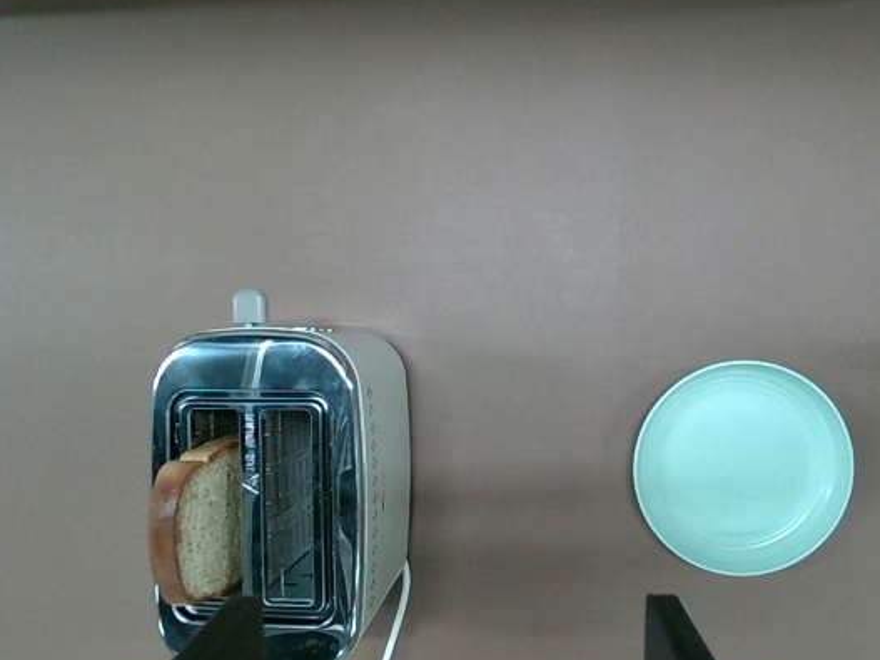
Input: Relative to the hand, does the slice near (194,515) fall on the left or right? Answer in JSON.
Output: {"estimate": "left"}
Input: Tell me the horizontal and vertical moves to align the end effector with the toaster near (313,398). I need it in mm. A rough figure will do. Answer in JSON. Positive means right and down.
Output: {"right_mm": -118, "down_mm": -13}
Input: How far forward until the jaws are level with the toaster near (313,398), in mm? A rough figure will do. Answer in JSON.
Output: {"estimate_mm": 284}
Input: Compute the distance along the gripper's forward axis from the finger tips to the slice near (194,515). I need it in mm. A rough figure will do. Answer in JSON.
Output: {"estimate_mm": 258}
